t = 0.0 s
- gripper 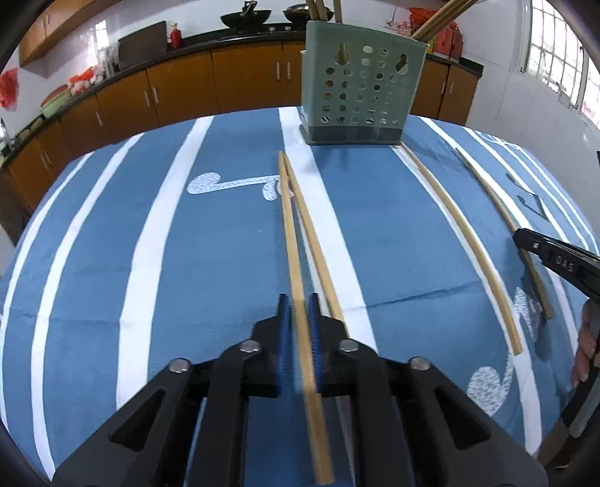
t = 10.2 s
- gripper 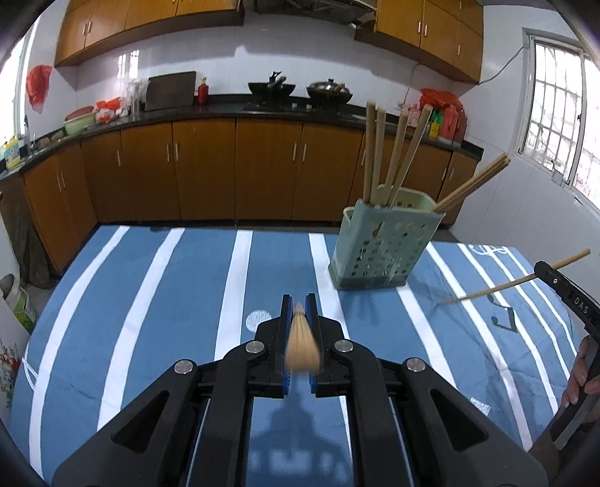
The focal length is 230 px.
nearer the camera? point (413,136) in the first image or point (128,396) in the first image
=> point (128,396) in the first image
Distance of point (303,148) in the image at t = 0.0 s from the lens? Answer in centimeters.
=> 24.2 cm
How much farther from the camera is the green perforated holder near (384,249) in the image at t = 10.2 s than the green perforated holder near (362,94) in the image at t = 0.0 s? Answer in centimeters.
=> 9.2 cm
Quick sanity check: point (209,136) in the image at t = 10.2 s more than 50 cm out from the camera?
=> yes
